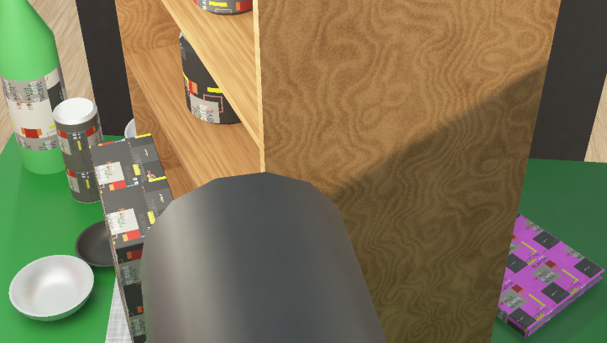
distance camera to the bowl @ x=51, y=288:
99.3 cm
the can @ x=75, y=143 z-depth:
104.1 cm
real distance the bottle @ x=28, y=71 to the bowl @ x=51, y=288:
26.6 cm
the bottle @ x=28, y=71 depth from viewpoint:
105.0 cm
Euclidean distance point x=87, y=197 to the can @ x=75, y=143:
8.7 cm
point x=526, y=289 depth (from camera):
97.3 cm
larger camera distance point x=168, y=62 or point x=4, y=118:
point x=4, y=118
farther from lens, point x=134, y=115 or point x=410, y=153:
point x=134, y=115
